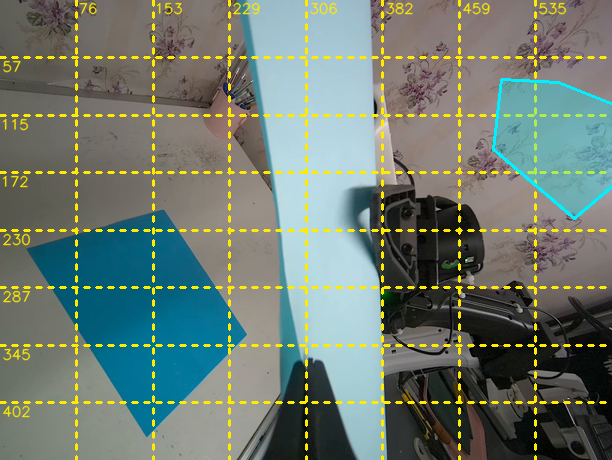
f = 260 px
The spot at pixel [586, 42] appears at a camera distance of 47 centimetres.
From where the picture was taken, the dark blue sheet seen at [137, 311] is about 42 centimetres away.
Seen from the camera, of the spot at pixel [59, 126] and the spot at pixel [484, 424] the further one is the spot at pixel [484, 424].
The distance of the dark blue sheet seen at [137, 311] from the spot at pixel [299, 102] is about 46 centimetres.
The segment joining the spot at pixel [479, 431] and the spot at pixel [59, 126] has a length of 150 centimetres.
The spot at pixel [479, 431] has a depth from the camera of 96 centimetres.
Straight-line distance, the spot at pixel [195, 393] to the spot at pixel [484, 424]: 121 centimetres.
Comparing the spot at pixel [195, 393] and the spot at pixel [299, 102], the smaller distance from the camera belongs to the spot at pixel [299, 102].
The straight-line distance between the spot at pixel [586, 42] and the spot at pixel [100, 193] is 95 centimetres.
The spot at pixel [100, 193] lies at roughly 47 centimetres from the camera.
